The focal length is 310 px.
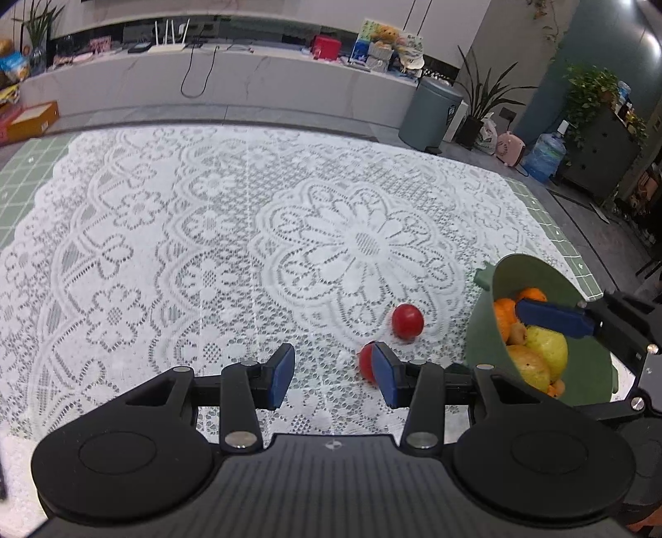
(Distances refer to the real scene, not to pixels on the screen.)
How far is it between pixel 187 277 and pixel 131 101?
1632 mm

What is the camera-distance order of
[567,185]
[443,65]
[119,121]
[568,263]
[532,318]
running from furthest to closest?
[567,185]
[443,65]
[119,121]
[568,263]
[532,318]

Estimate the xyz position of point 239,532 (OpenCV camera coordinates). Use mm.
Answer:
(-15, 41, 35)

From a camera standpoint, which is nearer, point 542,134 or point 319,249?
point 319,249

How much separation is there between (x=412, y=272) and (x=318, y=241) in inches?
4.46

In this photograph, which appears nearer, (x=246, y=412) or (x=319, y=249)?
(x=246, y=412)

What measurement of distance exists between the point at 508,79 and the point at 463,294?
90.21 inches

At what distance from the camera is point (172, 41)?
1.15m

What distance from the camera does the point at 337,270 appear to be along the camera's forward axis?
1.058 ft

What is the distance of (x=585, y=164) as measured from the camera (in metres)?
2.02

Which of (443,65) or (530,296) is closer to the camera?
(530,296)

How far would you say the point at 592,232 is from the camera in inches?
73.74

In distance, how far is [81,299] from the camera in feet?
0.72

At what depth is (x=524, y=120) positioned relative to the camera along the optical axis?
1.98 m

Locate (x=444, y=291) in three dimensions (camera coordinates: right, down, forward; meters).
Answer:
(0.131, 0.018, 0.344)

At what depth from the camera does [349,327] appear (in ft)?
0.93

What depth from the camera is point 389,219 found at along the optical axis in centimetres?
40.3

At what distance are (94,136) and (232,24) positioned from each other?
4.895ft

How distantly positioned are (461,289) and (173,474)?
364mm

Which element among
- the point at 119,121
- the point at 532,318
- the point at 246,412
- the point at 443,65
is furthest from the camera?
the point at 443,65

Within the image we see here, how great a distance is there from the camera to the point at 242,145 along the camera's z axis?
0.43 meters

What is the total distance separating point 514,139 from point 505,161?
0.643 feet

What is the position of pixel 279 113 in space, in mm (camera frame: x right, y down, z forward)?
(-282, -871, 1474)
